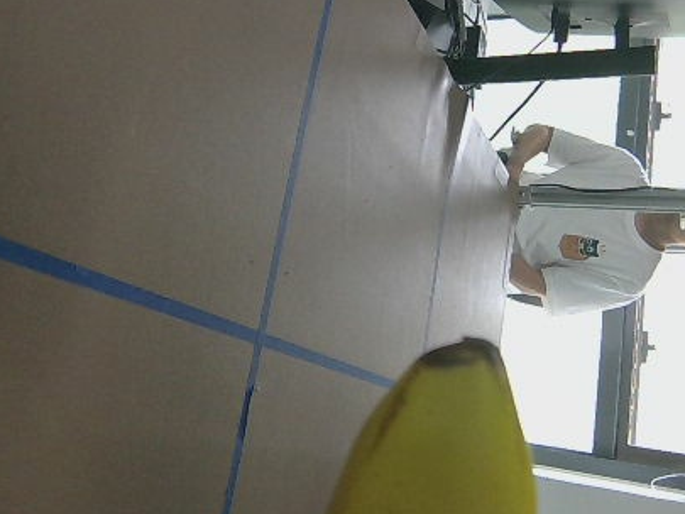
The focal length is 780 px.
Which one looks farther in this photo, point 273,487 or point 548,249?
point 548,249

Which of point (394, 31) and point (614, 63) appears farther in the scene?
point (614, 63)

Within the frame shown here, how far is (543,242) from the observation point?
230.0cm

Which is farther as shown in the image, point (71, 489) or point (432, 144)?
point (432, 144)

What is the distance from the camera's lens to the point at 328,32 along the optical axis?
26.41 inches

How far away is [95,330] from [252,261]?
16.7 centimetres

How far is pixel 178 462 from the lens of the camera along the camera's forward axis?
523 mm

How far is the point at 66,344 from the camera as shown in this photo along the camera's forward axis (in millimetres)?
421

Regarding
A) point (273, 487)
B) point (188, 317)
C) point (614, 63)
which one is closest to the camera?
point (188, 317)

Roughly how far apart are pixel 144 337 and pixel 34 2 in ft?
0.667

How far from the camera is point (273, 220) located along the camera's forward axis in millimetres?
611

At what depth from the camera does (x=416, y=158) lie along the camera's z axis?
89.9 centimetres

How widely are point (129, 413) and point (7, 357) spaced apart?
4.07 inches

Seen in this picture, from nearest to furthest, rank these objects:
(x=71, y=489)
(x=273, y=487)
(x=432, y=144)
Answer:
(x=71, y=489) → (x=273, y=487) → (x=432, y=144)

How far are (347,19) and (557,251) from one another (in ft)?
5.610

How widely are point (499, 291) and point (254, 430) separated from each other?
770mm

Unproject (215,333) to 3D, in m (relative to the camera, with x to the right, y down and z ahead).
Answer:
(-0.088, 0.053, 0.550)

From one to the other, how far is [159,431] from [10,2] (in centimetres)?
27.1

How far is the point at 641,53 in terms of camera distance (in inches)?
42.24

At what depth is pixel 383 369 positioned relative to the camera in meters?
0.845

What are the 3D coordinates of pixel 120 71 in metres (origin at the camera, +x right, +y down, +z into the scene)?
(-0.126, -0.105, 0.440)

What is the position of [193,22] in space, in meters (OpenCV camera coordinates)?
(-0.096, -0.151, 0.498)

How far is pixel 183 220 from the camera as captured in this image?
0.505 meters
